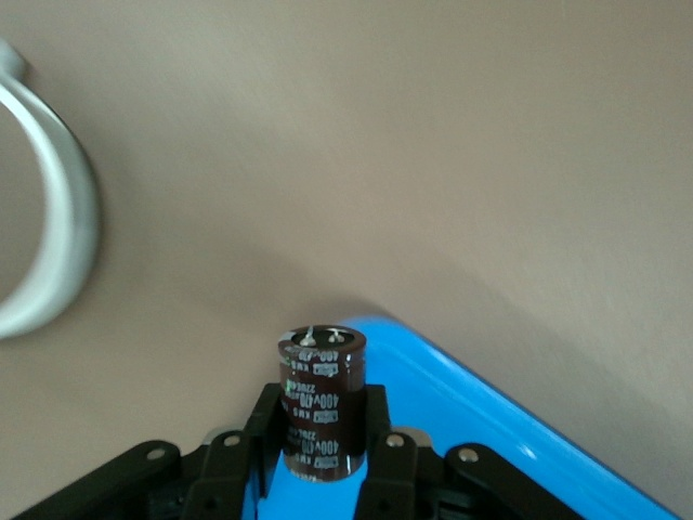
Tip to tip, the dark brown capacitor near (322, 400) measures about five centimetres.
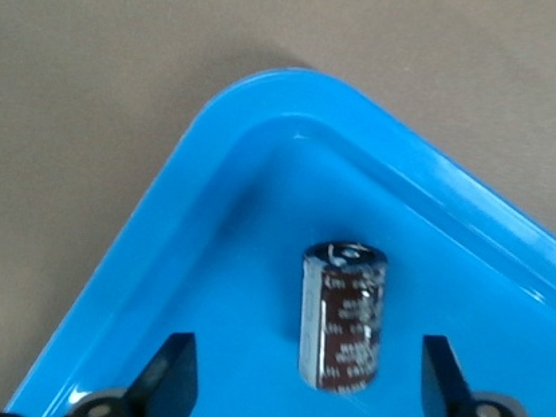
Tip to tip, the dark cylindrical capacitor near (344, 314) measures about five centimetres.
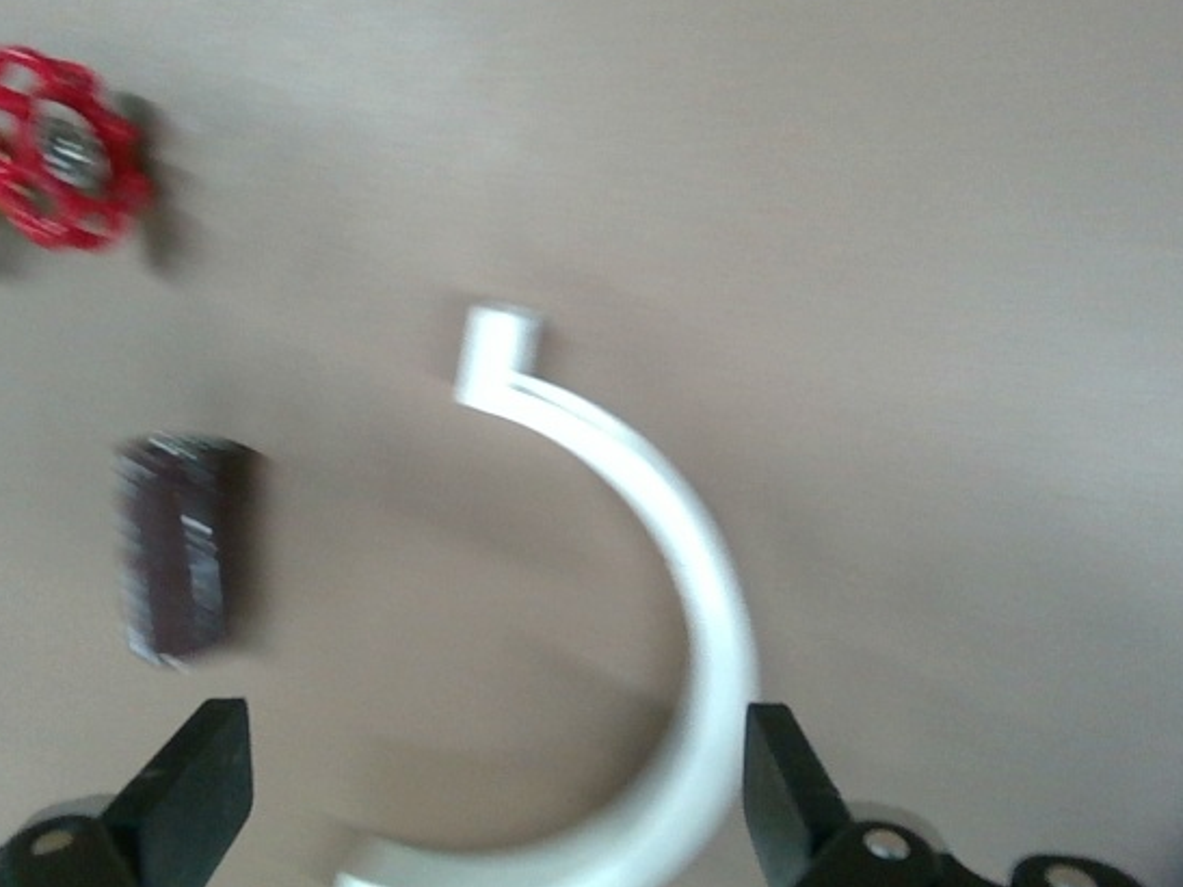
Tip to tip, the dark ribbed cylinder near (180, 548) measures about seven centimetres.
